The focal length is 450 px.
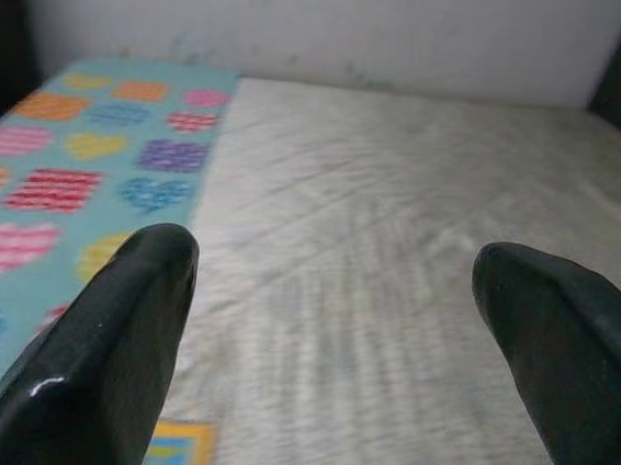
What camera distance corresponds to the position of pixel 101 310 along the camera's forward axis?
0.066 meters

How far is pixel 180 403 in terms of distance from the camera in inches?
20.04

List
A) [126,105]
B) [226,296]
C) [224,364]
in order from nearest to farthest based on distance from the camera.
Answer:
[224,364] < [226,296] < [126,105]

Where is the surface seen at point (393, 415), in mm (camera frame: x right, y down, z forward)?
(96, 213, 523)

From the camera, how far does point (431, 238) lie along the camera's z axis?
0.826 m

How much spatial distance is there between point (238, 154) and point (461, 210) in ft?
1.636

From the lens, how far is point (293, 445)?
0.482 metres

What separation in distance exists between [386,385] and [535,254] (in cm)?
50.1

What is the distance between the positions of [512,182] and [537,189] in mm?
56

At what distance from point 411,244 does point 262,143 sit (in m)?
0.463

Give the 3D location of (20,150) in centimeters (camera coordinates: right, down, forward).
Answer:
(-58.8, -16.6, 89.9)

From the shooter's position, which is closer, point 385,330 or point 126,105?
point 385,330

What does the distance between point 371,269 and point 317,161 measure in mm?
374

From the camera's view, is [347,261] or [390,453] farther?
[347,261]

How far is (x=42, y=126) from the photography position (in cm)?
98.7

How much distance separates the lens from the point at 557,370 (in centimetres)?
7.5

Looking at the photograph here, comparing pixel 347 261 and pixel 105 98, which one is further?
pixel 105 98

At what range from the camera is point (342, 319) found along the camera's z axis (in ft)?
2.089

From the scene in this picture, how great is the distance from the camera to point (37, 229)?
719mm

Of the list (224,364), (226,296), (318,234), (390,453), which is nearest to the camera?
(390,453)

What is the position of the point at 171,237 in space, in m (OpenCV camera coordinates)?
(-0.029, 0.001, 0.093)

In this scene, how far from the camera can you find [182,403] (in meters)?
0.510

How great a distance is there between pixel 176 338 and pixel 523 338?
69 mm
